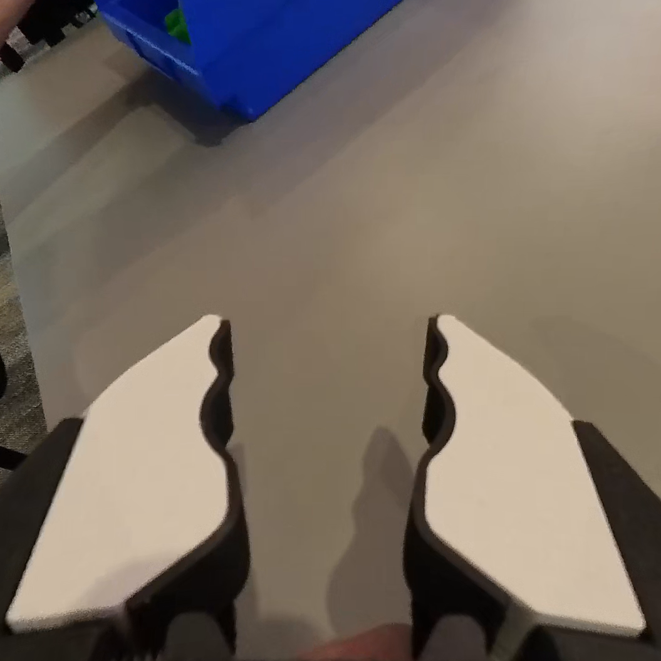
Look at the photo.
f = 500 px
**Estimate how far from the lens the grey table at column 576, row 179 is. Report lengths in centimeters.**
25.0 centimeters

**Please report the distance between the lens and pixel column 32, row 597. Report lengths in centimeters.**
6.0 centimeters

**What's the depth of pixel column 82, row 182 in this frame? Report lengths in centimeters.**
41.2 centimeters

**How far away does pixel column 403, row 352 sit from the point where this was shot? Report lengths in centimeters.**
23.2 centimeters

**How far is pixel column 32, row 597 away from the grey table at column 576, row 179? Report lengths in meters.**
0.268 meters

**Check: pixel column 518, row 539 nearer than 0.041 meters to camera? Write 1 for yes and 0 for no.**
0

